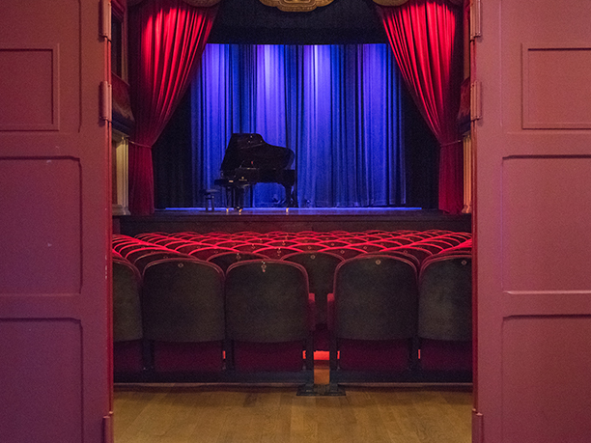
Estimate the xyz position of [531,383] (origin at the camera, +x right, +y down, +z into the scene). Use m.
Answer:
(0.79, 0.54, 2.05)

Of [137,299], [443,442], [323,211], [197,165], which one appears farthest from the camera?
[197,165]

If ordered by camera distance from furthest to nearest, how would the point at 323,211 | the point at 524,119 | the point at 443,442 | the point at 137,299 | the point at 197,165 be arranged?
the point at 197,165 > the point at 323,211 > the point at 137,299 > the point at 443,442 > the point at 524,119

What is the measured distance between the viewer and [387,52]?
477 inches

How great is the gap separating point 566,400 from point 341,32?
10.3 metres

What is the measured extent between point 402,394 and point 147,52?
318 inches

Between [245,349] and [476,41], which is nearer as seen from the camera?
[476,41]

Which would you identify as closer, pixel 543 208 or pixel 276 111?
pixel 543 208

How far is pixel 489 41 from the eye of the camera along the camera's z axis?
2.01m

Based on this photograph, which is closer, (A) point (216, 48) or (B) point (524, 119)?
(B) point (524, 119)

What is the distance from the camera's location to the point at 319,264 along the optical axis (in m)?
3.49

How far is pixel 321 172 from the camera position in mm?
12834

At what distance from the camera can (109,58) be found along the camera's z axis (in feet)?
6.79

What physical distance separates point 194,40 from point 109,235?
8.33 meters

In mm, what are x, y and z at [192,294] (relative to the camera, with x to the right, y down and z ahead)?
(-500, 357, 2994)

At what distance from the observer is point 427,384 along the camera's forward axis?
322cm

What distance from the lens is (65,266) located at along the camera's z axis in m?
2.03

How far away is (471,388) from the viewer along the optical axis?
3168 millimetres

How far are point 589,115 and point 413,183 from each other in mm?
10137

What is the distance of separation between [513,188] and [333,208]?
10.2m

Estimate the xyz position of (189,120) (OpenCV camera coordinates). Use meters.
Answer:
(-2.06, -1.98, 11.97)

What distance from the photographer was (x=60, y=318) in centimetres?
203

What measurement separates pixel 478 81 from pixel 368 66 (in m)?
10.6
